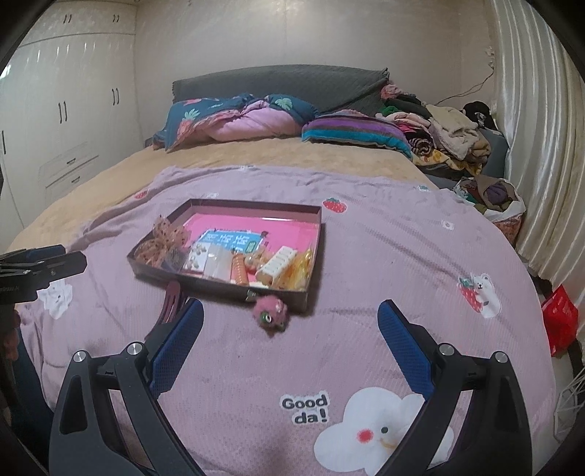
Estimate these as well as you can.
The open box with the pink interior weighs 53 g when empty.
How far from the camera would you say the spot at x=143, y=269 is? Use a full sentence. Relative to the camera, the spot at x=143, y=269 sits at a depth of 300 mm.
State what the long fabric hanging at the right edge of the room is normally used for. Covering a window
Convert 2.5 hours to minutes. 2.5 hours is 150 minutes.
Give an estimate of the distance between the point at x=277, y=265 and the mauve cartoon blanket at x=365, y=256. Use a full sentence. The point at x=277, y=265 and the mauve cartoon blanket at x=365, y=256 sit about 153 mm from each other.
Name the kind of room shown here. A bedroom
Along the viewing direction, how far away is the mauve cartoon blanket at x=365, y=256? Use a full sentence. The mauve cartoon blanket at x=365, y=256 appears at a camera distance of 354 mm.
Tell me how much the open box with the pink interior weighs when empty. The box weighs 53 g when empty.
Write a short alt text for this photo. A gripper reaches over a bed where an open box of small items sits on a patterned blanket.
